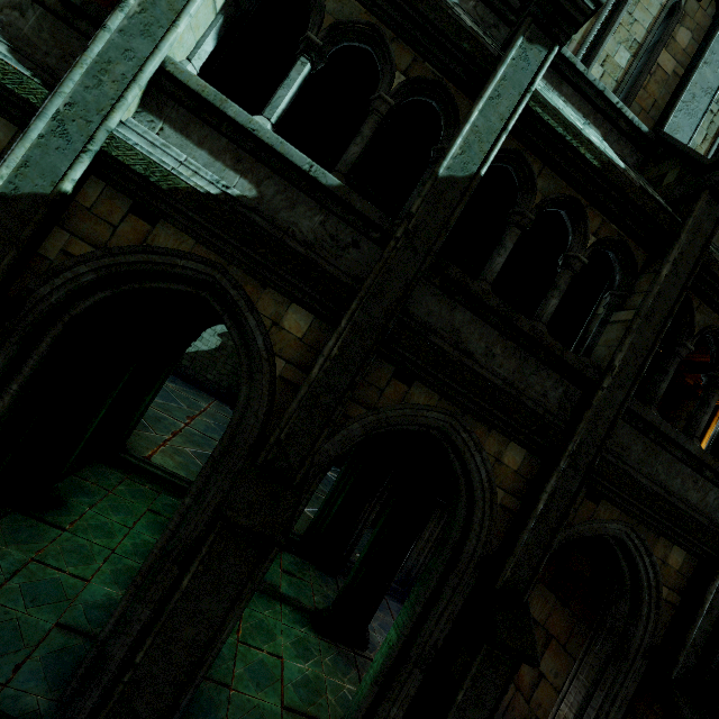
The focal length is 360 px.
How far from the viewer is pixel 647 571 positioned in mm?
5227

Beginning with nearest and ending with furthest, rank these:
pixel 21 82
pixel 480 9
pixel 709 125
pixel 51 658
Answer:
pixel 21 82 < pixel 51 658 < pixel 480 9 < pixel 709 125

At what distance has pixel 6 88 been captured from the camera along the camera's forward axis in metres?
3.11

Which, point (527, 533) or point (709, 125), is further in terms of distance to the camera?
point (709, 125)

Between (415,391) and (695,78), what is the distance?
25.5ft

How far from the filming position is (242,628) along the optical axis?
5949 millimetres

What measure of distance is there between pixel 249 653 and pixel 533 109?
8591 mm

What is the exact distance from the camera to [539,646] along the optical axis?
6883 millimetres

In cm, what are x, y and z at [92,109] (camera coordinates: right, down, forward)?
(-239, -224, 323)

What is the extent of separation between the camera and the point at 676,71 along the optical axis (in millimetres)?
6555

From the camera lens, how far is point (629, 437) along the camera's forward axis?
4.97 meters

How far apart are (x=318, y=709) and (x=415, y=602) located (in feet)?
8.34

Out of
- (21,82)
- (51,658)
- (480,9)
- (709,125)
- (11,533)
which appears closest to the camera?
(21,82)

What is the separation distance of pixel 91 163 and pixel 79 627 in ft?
17.9

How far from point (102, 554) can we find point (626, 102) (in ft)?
38.3

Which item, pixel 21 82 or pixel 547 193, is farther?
pixel 547 193

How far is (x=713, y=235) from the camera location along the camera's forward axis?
4.80 metres

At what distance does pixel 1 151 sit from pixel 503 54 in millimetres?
5227

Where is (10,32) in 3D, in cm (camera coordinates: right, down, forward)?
(-317, -298, 327)

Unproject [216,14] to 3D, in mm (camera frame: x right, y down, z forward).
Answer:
(-1506, -3632, 3779)

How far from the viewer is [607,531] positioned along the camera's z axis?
5051mm

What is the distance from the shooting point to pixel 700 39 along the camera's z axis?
21.8 feet

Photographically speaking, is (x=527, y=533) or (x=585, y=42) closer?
(x=527, y=533)
